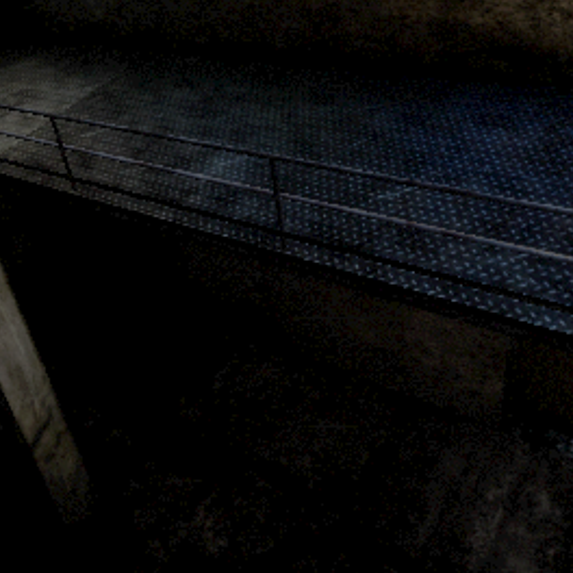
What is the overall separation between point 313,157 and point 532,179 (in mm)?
1414

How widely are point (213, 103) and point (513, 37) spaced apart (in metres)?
2.39

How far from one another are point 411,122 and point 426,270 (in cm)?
185

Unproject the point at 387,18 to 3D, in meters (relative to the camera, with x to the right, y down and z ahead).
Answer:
(0.81, -2.23, 5.73)

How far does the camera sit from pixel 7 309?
18.8 feet

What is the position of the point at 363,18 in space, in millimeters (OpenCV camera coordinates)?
(630, -2280, 5820)

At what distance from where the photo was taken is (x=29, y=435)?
6447 mm

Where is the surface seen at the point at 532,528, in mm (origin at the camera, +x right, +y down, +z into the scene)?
(2177, 2157, 7489)

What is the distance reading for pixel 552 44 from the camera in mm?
5316

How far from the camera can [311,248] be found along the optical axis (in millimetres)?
4356

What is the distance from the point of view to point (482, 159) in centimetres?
490

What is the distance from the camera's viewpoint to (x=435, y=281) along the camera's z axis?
4052 mm

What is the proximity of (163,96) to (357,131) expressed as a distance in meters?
1.96

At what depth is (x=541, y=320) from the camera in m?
3.78

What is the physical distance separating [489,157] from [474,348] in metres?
3.17

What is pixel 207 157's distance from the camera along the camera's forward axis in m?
5.31

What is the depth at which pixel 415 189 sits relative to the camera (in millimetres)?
4712
